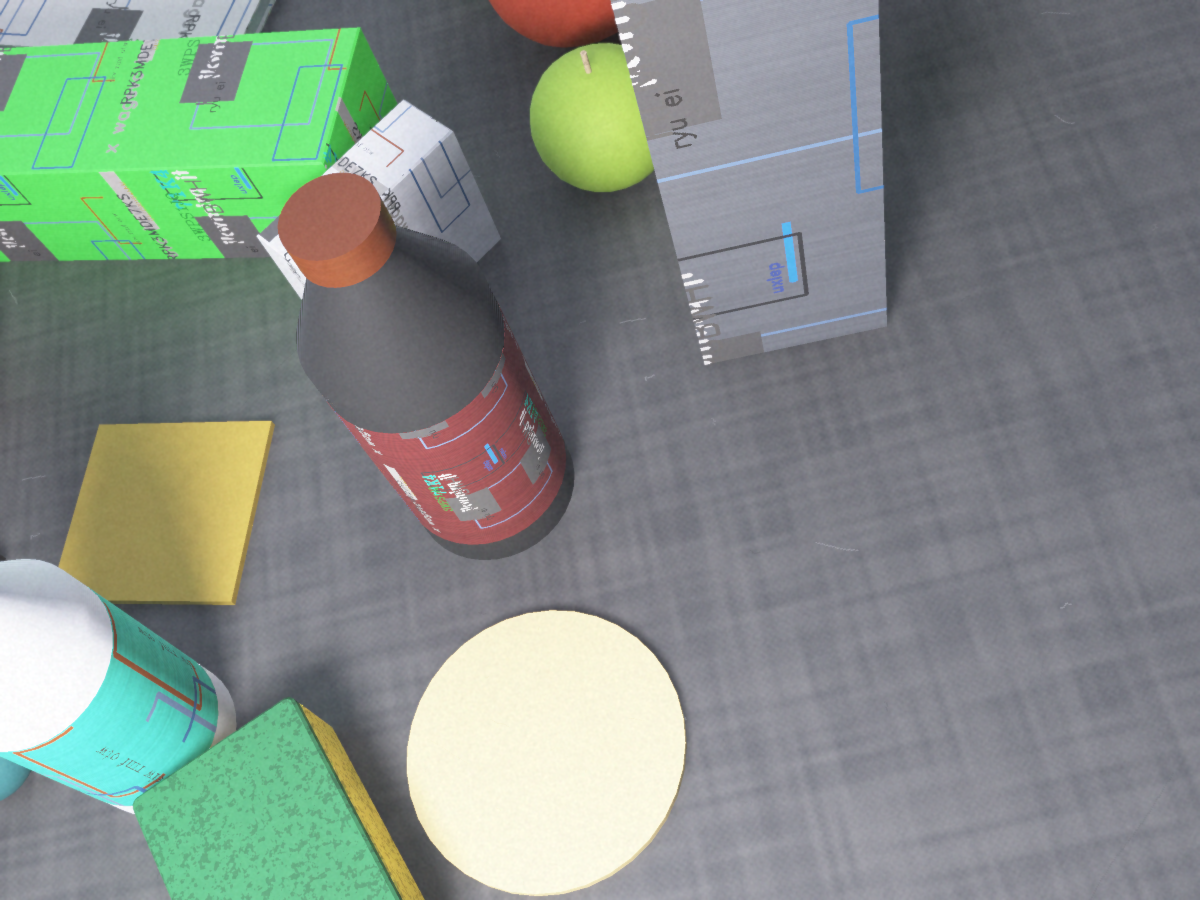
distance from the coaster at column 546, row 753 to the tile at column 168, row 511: 19.1 cm
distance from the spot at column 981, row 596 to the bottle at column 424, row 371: 20.6 cm
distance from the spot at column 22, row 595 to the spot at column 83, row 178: 23.1 cm
